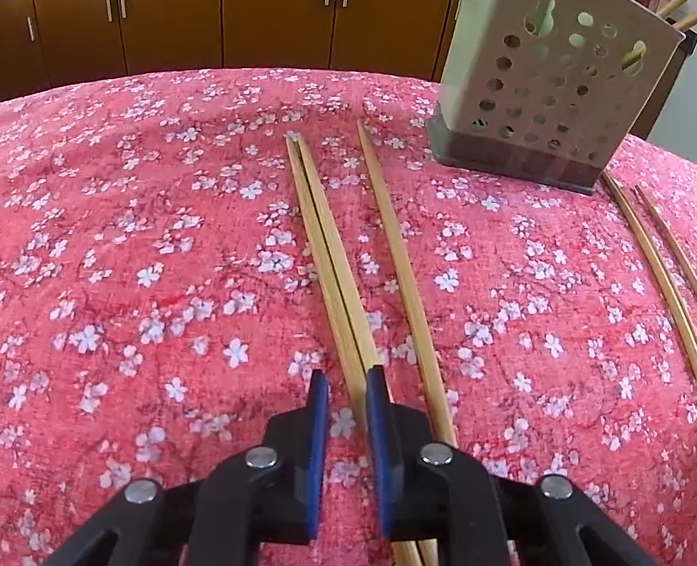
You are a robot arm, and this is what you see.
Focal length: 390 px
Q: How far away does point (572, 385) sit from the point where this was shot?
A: Maybe 14.5 cm.
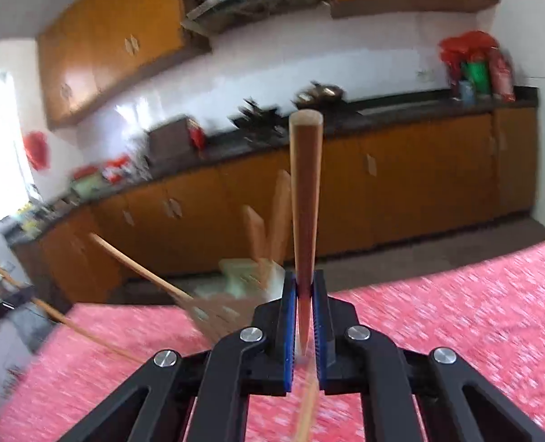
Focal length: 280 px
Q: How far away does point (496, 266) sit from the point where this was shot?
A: Maybe 37.4 cm.
